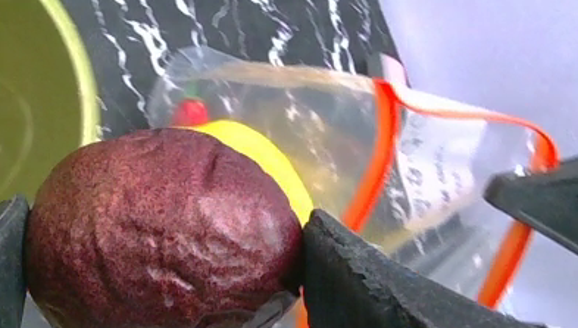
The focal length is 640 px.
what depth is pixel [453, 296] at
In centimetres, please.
Pixel [453, 296] sits about 9.4 centimetres away.

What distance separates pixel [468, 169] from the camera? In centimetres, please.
32.5 centimetres or so.

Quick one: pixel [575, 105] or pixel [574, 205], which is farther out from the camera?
I'd go with pixel [575, 105].

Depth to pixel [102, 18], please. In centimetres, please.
Maybe 47.5 centimetres.

